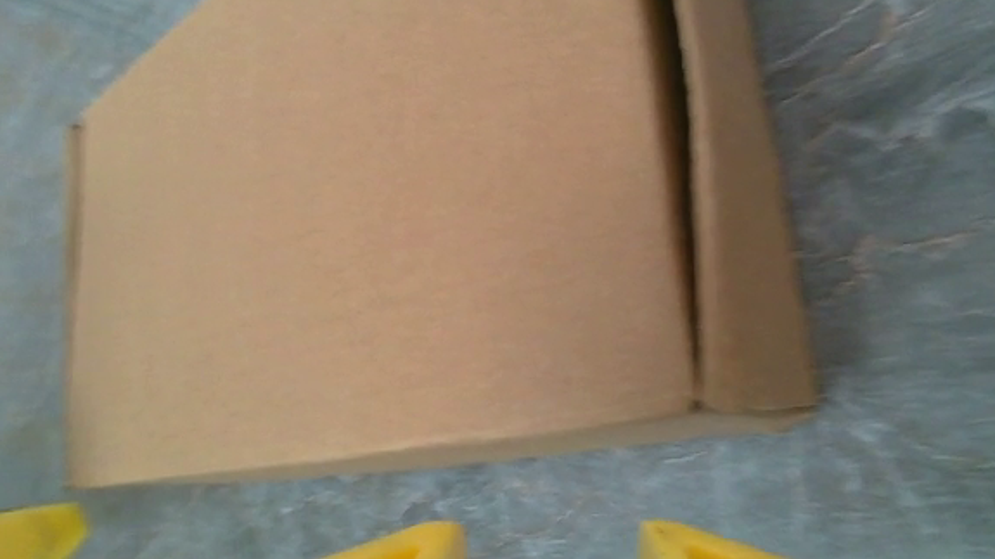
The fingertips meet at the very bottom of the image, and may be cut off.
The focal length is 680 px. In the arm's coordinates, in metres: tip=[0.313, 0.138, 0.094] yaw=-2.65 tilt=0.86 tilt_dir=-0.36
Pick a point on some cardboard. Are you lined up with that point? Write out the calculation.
Cardboard: at (410, 217)
Where the gripper would land if lowered vertically: (761, 490)
Offset right in the picture ~ -0.060 m
Offset up in the picture ~ 0.063 m
Picture right, in the arm's axes = (cos(yaw), sin(yaw)) = (cos(-2.65), sin(-2.65)) = (-0.882, -0.472)
Picture up, in the arm's axes = (-sin(yaw), cos(yaw)) = (0.472, -0.882)
Move = offset right * picture right + offset up * picture up = -0.060 * (-0.882, -0.472) + 0.063 * (0.472, -0.882) = (0.083, -0.027) m
Goal = tip + move = (0.313, 0.138) + (0.083, -0.027) = (0.396, 0.111) m
Distance to move = sqrt(0.083**2 + (-0.027)**2) = 0.087 m
Lined up (within 0.02 m)? 0.087 >= 0.02, so no
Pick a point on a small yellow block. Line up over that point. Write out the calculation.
Small yellow block: at (33, 540)
Where the gripper would land if lowered vertically: (761, 490)
Offset right in the picture ~ -0.244 m
Offset up in the picture ~ -0.029 m
Picture right, in the arm's axes = (cos(yaw), sin(yaw)) = (cos(-2.65), sin(-2.65)) = (-0.882, -0.472)
Picture up, in the arm's axes = (-sin(yaw), cos(yaw)) = (0.472, -0.882)
Move = offset right * picture right + offset up * picture up = -0.244 * (-0.882, -0.472) + (-0.029) * (0.472, -0.882) = (0.202, 0.141) m
Goal = tip + move = (0.313, 0.138) + (0.202, 0.141) = (0.515, 0.279) m
Distance to move = sqrt(0.202**2 + 0.141**2) = 0.246 m
Already lined up (within 0.02 m)? 0.246 >= 0.02, so no
